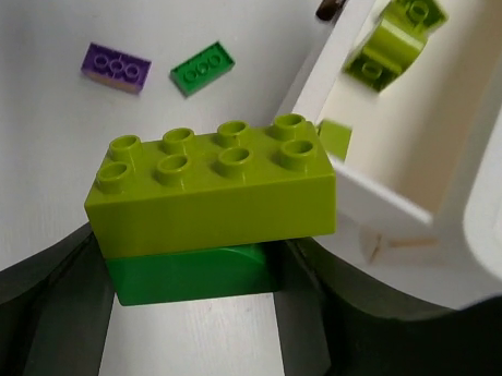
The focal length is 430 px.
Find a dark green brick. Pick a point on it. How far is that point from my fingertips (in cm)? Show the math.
Where the fingertips would meet: at (196, 221), depth ≈ 14.9 cm
Dark green brick: at (187, 271), depth ≈ 11.9 cm
Ahead = object depth − fingertip depth = 11.9 − 14.9 = -3.0 cm
Right of the fingertips ≈ -0.1 cm
Down from the fingertips ≈ 1.1 cm
Total distance = √(ahead² + right² + down²) = √((-3.0)² + (-0.1)² + 1.1²) = 3.2 cm
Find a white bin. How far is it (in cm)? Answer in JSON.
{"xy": [411, 141], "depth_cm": 29.6}
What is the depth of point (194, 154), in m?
0.117
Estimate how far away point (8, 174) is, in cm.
40.6
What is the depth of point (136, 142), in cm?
12.3
